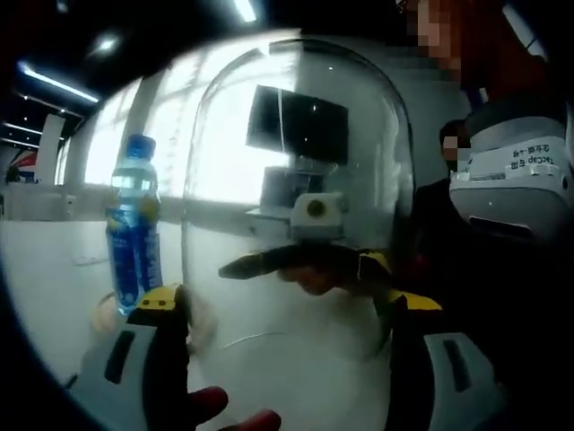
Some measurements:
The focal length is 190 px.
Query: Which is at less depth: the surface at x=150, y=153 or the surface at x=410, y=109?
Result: the surface at x=150, y=153
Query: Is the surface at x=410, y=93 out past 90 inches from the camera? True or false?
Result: false
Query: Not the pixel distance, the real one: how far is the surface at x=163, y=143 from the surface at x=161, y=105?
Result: 22.2 inches
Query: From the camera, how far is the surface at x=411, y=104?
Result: 40.8 inches
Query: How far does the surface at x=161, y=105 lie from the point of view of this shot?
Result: 60.2 inches
